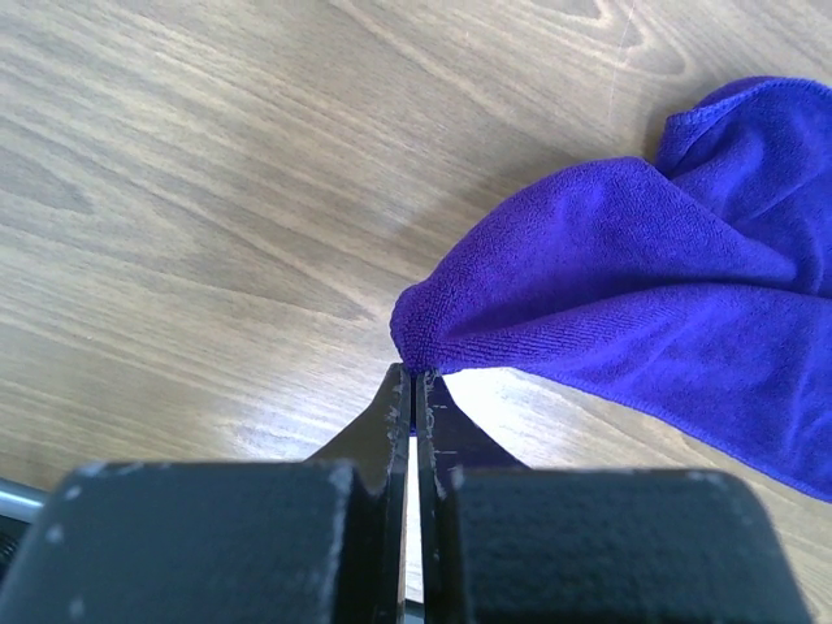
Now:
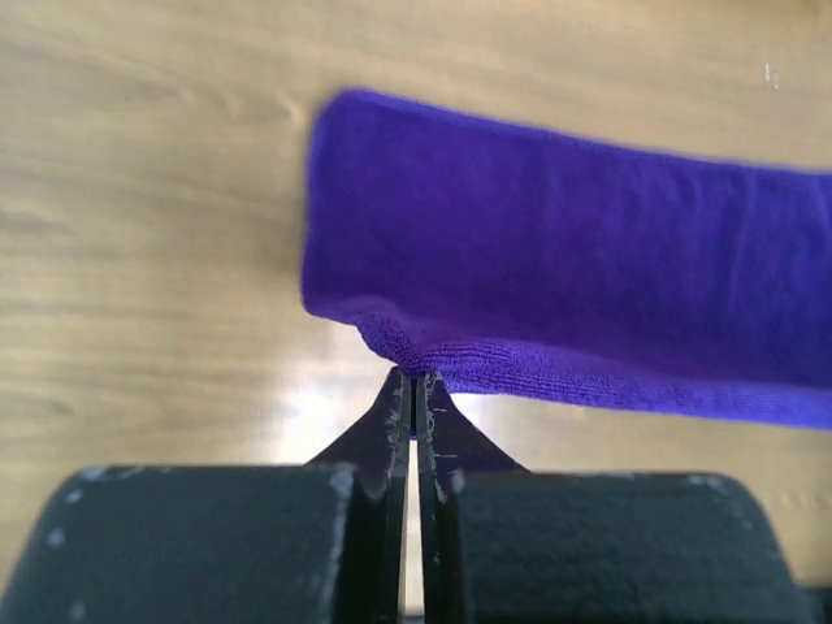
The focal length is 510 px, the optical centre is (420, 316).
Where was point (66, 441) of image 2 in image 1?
[72, 244]
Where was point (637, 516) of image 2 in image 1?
on the gripper
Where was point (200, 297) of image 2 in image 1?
[291, 125]
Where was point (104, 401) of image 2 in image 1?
[133, 211]
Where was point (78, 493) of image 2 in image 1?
on the gripper
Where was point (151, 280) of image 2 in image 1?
[239, 81]
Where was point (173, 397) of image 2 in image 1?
[216, 238]
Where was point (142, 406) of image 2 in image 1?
[175, 235]
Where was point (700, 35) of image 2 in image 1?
out of view
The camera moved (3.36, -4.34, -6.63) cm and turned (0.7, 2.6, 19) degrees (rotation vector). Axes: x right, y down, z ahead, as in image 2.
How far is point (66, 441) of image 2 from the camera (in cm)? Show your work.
Match in image 1: (72, 244)
Lens distortion: small
Corrected for the turn = (72, 244) rotated by (-0.7, -2.6, -19) degrees = (34, 373)
Parallax in y = 373 − 441 = -68 px
Pixels from centre = 373 − 316 = 57 px
Depth = (focal length × move down − pixels from centre × move ahead) / parallax = (510 × (-4.34) − 57 × (-6.63)) / (-68) = (-2213.4 − (-377.91)) / (-68) = -1835.49 / (-68) = 27.0 cm
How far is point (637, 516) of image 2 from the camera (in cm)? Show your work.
Match in image 1: it moves with the camera, so can't triangulate
Depth by eye ≈ 3.2 cm
